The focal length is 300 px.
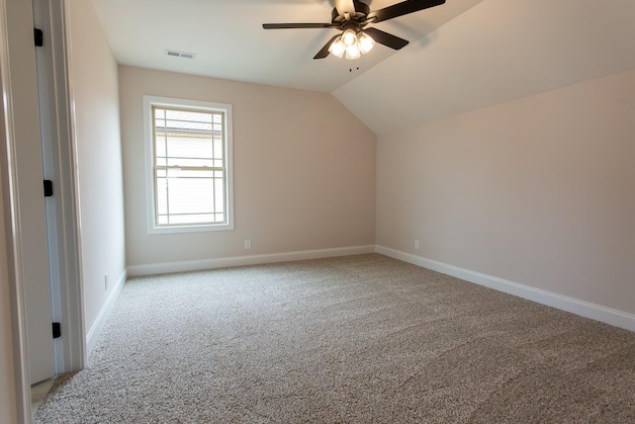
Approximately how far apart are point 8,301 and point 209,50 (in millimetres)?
3085

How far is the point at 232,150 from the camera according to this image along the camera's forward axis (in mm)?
4290

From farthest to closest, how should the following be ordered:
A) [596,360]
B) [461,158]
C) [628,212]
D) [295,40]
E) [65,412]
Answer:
[461,158]
[295,40]
[628,212]
[596,360]
[65,412]

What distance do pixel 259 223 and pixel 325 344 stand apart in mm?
2615

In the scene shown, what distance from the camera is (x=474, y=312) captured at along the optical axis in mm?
2807

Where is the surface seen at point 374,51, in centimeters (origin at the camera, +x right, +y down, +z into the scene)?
(63, -178, 331)

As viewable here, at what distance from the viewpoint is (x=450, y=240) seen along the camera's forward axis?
13.1ft

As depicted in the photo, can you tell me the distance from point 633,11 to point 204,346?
382 cm

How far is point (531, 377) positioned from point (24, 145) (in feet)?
10.7

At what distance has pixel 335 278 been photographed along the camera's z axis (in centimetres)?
382

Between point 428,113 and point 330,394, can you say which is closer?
point 330,394

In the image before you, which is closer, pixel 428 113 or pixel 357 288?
pixel 357 288

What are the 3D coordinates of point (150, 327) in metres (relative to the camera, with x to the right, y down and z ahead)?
(-1.40, 0.97, 2.50)

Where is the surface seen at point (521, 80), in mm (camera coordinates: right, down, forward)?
(2011, -1298, 2949)

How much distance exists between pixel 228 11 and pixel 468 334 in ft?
11.1

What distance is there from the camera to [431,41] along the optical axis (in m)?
3.03

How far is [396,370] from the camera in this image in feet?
6.24

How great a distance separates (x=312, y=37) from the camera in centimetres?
301

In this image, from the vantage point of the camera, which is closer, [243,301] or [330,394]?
[330,394]

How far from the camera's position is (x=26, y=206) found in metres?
1.70

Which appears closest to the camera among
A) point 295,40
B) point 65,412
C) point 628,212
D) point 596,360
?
point 65,412

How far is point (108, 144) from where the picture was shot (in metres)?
2.99

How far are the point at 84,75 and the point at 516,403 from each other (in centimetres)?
354
